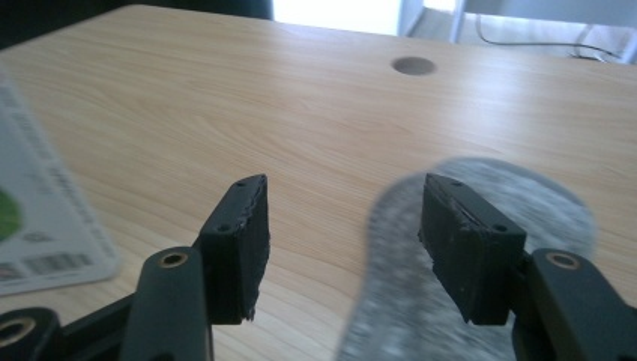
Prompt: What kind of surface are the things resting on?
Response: They are on a light brown wood-grain tabletop.

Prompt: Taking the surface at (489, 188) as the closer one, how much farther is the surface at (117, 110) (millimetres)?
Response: 101 millimetres

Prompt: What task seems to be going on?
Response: Possibly reaching for something on the table; it isn't clear

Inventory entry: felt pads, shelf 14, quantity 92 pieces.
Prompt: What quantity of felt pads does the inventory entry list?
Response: 92 pieces

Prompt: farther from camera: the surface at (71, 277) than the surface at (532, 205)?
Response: No

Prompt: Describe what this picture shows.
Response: Two black gripper fingers are held open above a table, with a mottled grey, rounded flat item on the right and part of a white item with a green patch on the left.

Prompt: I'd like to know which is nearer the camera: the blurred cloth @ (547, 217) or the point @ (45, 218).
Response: The point @ (45, 218)

